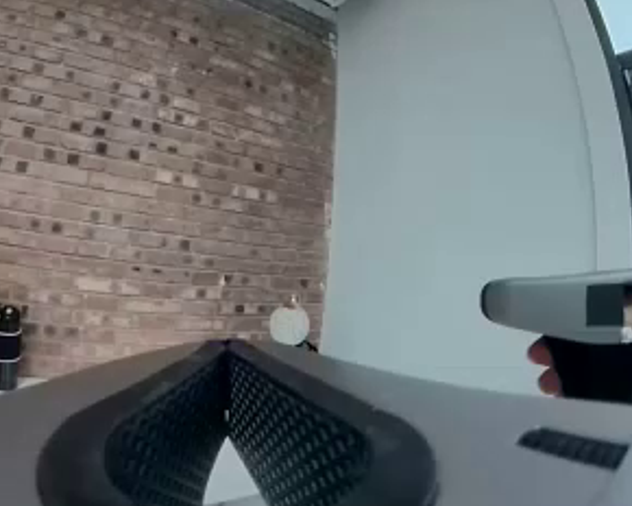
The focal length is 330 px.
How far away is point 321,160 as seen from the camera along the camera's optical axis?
5.030ft

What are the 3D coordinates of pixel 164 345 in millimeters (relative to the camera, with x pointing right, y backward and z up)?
(-525, -1106, -352)

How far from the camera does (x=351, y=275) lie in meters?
1.51

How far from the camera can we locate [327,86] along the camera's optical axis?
1556 mm

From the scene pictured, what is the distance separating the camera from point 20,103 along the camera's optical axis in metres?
0.70

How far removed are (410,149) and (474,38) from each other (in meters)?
0.52

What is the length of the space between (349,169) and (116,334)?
3.955 ft

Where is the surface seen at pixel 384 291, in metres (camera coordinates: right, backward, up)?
(0.280, -1.401, -0.157)

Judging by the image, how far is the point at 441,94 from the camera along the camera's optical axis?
1.25m

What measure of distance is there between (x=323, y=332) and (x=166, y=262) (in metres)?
0.81

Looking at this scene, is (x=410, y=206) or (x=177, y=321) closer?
(x=177, y=321)

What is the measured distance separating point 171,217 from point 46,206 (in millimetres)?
429

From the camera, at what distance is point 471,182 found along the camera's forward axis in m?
1.18

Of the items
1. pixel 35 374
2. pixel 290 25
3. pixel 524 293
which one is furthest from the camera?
pixel 290 25

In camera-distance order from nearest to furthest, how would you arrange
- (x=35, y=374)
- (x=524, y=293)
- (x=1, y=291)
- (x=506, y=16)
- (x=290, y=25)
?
(x=524, y=293)
(x=1, y=291)
(x=35, y=374)
(x=506, y=16)
(x=290, y=25)

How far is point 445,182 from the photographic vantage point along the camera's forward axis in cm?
124.7

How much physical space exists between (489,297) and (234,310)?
118.5cm

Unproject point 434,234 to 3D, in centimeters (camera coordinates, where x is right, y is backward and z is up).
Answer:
(44.9, -127.3, 6.1)

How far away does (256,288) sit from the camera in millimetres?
1340

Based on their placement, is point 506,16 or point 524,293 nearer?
point 524,293

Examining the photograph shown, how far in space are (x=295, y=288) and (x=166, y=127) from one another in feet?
2.83

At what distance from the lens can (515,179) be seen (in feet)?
3.55
